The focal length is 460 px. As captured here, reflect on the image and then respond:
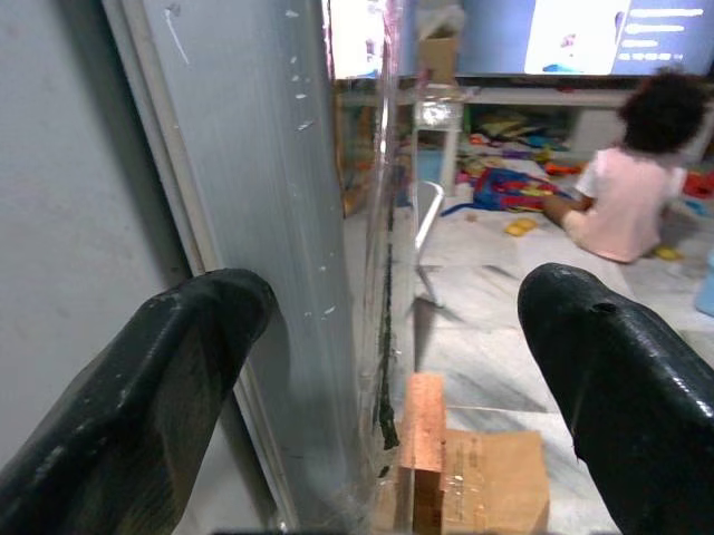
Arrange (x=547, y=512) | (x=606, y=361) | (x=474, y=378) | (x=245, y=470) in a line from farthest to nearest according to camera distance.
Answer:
(x=474, y=378), (x=547, y=512), (x=245, y=470), (x=606, y=361)

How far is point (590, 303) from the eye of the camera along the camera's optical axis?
0.077m

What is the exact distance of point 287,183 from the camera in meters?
0.086

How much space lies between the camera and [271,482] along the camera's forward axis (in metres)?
0.135

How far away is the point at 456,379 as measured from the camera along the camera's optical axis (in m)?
1.088

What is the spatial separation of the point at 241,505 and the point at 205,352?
95 mm

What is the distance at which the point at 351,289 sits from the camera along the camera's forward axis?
0.104 metres

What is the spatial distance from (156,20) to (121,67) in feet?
0.044

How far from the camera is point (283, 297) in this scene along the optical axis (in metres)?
0.099

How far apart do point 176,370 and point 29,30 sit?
0.208 ft

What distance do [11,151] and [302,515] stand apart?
0.124 metres

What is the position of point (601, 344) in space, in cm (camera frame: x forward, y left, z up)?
(7.1, -3.8, -1.3)

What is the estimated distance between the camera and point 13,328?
0.333 feet

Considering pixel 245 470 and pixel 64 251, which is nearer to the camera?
pixel 64 251

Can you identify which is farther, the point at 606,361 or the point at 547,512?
the point at 547,512

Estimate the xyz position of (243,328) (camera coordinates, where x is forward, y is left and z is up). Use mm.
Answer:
(88, 23, -12)

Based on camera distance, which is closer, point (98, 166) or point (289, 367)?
point (98, 166)

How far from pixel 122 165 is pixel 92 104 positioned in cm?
1.2

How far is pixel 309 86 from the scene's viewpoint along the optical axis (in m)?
0.078

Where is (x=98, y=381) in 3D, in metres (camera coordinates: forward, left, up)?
(0.060, 0.035, -0.016)

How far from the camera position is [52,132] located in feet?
0.275

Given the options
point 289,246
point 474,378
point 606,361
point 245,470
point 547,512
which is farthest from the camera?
point 474,378
